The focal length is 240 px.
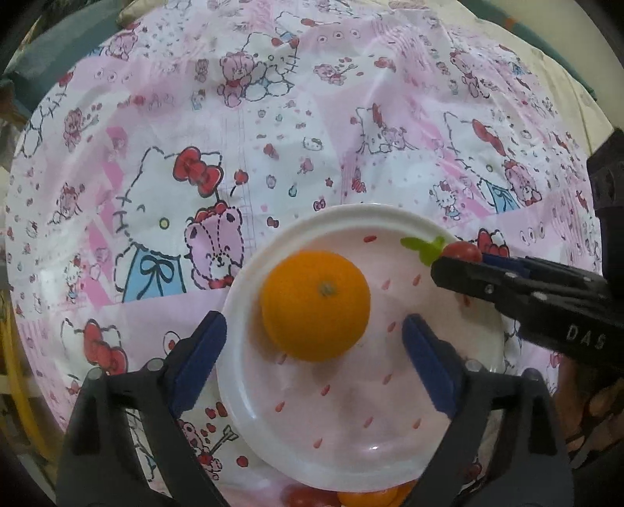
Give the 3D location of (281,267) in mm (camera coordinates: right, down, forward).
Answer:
(-17, 9, 126)

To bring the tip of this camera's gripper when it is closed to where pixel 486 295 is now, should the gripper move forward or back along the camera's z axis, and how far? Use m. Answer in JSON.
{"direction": "back", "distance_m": 0.031}

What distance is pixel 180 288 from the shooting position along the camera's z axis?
140mm

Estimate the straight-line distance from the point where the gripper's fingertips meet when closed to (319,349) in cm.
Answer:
2.1

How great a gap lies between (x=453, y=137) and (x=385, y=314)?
209mm

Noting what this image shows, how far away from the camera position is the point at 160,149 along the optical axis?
170 millimetres

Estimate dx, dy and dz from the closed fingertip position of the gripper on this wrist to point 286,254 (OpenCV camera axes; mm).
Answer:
(-17, -32, 24)

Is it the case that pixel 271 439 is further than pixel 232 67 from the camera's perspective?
No

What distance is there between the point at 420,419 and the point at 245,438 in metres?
0.12

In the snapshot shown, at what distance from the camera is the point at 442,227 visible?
0.16 m

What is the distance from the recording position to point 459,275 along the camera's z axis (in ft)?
0.38

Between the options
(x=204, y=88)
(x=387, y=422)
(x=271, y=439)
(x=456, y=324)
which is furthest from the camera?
(x=204, y=88)

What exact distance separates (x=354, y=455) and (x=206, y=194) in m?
0.21

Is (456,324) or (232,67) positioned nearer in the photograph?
(456,324)

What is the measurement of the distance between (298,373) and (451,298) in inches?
4.96

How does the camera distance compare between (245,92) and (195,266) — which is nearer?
(195,266)

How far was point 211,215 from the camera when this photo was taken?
0.16 metres

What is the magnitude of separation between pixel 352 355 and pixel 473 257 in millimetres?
101

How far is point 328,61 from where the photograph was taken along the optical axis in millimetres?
223

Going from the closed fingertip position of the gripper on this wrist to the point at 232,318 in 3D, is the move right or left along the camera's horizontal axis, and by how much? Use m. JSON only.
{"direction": "left", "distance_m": 0.048}

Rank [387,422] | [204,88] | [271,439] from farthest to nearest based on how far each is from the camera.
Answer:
[204,88], [387,422], [271,439]

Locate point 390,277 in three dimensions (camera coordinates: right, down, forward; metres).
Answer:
(0.057, 0.020, 0.170)

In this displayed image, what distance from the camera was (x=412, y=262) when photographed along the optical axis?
0.17 metres

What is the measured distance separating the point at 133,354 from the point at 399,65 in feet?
1.25

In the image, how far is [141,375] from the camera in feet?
0.21

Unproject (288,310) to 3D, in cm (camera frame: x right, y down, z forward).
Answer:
(-1.2, 2.9, 11.3)

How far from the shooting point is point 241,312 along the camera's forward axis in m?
0.14
